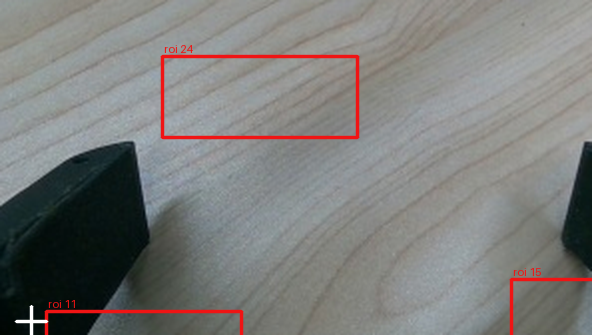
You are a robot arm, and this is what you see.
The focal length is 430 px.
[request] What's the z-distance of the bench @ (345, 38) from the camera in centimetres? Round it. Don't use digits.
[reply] Twelve centimetres.
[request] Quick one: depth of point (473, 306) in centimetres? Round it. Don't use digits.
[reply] Nine centimetres.
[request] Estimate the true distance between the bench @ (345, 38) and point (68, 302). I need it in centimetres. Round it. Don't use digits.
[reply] Nine centimetres.
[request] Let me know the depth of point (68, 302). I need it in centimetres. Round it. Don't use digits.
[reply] Six centimetres.
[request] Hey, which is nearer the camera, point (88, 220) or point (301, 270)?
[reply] Point (88, 220).
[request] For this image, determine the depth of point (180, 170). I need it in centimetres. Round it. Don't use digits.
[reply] Ten centimetres.
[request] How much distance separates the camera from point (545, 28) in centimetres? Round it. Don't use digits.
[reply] Eleven centimetres.
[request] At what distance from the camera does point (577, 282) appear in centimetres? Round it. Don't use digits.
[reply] Nine centimetres.
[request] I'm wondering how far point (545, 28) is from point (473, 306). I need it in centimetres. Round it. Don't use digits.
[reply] Eight centimetres.
